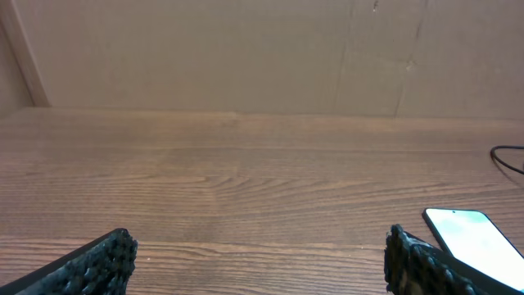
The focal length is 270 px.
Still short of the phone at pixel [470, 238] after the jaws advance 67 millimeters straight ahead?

yep

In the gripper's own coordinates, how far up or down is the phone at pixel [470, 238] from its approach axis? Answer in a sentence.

The TCP, moving up or down in gripper coordinates to center on the phone at pixel [470, 238], needs to go 153 millimeters down.

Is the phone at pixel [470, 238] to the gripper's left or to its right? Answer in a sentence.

Relative to my fingers, the phone at pixel [470, 238] is on my right.

